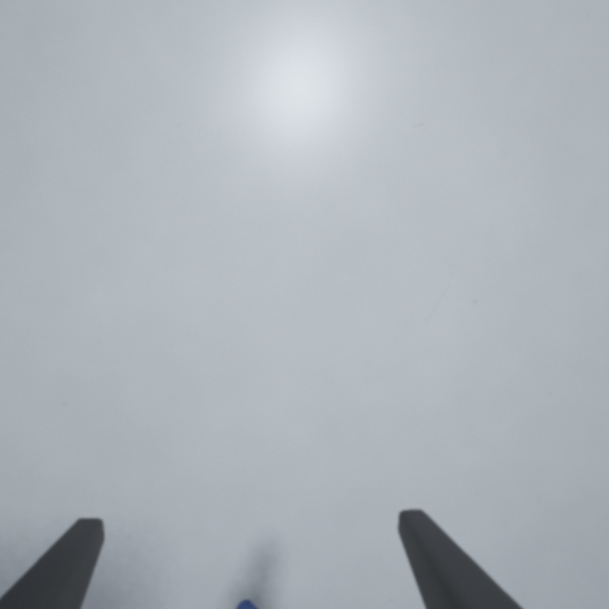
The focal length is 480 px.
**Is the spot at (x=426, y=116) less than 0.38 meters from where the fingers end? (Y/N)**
Y

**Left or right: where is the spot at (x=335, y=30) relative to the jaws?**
Measured against the claw, the spot at (x=335, y=30) lies right.

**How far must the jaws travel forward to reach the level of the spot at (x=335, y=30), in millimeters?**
The approach depth from the fingertips to the spot at (x=335, y=30) is about 110 millimeters.

